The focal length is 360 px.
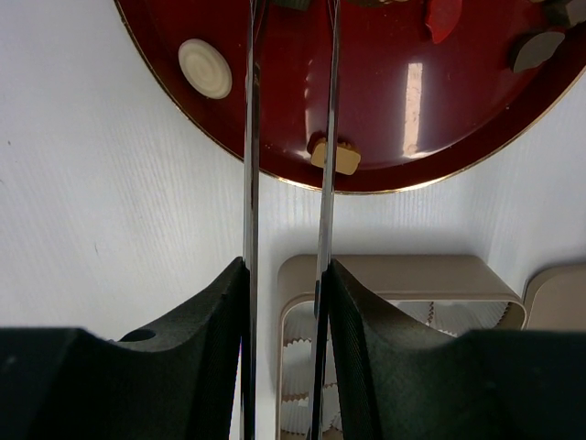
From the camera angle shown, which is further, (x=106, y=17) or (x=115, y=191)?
(x=115, y=191)

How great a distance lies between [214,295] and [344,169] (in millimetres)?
165

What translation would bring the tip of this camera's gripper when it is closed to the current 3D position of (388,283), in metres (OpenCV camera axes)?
(0.073, 0.027, 0.113)

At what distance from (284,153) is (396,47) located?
0.10 metres

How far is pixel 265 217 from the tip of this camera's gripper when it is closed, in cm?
13.4

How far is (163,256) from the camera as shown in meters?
0.29

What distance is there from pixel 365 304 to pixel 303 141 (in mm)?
176

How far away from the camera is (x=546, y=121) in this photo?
0.857 feet

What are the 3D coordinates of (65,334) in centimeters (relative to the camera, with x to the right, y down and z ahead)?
(-2.2, 1.1, 3.5)

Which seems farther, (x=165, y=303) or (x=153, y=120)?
(x=165, y=303)

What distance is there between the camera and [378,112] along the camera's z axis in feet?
0.81

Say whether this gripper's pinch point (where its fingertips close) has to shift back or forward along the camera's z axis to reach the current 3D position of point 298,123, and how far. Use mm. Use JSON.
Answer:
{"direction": "forward", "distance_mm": 99}

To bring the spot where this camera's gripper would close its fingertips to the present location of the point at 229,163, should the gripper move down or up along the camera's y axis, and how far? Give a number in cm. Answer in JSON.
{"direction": "up", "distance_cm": 6.1}

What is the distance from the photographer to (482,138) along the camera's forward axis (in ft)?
0.82

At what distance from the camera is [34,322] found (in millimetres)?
309

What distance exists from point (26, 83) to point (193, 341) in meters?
0.25

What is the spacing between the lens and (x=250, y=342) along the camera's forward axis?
0.13 m

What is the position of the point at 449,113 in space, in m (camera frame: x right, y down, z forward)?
(0.108, -0.076, 0.250)

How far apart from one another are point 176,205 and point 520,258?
0.29m

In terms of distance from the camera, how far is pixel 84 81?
0.23 m

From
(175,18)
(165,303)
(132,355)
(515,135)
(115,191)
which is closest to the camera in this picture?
(132,355)

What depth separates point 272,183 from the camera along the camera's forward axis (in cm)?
26.9

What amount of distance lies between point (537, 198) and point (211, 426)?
1.002 feet

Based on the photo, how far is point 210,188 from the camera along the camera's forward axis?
26.8 centimetres

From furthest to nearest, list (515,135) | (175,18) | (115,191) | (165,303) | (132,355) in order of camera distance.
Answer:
(165,303) → (115,191) → (515,135) → (175,18) → (132,355)

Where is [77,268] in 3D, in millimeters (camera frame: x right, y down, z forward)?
(-176, 37, 289)

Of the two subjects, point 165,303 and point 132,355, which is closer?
point 132,355
